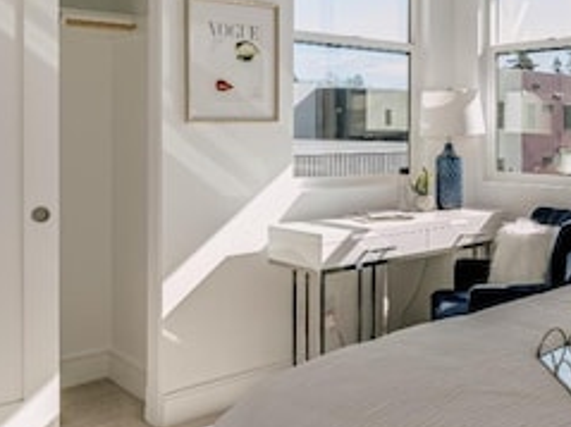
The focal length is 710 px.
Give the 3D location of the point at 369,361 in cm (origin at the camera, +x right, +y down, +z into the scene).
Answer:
(20, 33, 162)

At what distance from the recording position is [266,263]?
3.65m

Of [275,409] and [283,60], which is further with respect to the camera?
[283,60]

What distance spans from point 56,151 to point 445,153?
6.31 feet

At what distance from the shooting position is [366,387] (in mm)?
1466

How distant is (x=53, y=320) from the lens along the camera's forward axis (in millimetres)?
3231

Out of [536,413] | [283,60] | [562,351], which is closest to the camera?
[536,413]

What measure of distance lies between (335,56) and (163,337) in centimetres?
168

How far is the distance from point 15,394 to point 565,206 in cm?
263

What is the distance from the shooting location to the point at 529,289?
2578 millimetres

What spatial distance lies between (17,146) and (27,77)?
0.90ft

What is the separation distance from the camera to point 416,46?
13.6ft

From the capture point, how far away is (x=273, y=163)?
3604 millimetres

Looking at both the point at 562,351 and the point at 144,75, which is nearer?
the point at 562,351

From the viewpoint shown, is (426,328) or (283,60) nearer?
(426,328)

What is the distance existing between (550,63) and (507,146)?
570 millimetres

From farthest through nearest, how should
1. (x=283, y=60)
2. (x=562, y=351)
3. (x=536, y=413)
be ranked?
1. (x=283, y=60)
2. (x=562, y=351)
3. (x=536, y=413)

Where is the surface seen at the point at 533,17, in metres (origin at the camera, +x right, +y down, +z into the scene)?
(1.44, -1.13, 3.82)

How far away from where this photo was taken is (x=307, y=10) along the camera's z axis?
3.78m

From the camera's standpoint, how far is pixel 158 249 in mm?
3370

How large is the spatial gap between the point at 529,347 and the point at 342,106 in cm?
243

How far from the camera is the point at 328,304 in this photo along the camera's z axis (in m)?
3.87

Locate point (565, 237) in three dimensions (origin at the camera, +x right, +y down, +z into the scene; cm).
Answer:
(126, 12, 304)
